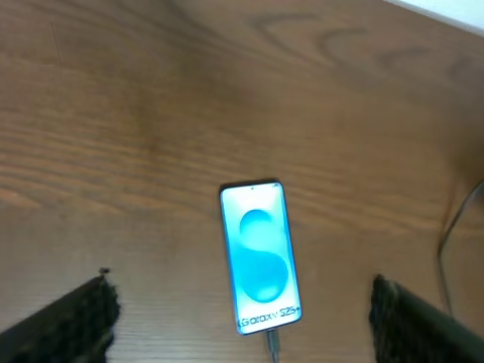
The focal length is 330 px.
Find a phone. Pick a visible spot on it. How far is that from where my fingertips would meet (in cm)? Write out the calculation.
Where the fingertips would meet: pixel (242, 297), depth ≈ 9.5 cm
Phone: pixel (253, 200), depth ≈ 36.4 cm
Forward = object depth - fingertip depth = 36.4 - 9.5 = 26.9 cm
Right of the fingertips ≈ 1.0 cm
Down from the fingertips ≈ -1.3 cm
Total distance = √(forward² + right² + down²) = √(26.9² + 1.0² + (-1.3)²) = 26.9 cm
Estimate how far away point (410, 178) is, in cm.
45.5
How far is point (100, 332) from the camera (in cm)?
8.8
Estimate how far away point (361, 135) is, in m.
0.437
